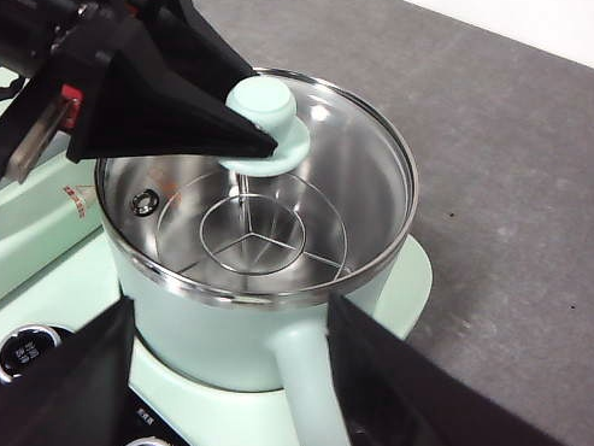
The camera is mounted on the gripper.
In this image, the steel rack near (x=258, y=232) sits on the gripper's right.
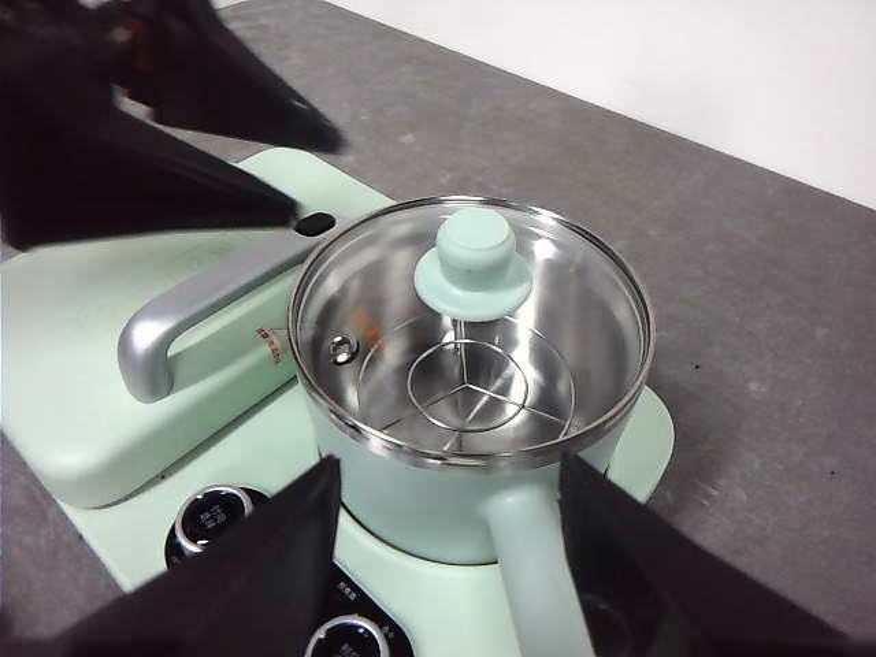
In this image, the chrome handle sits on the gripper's left.
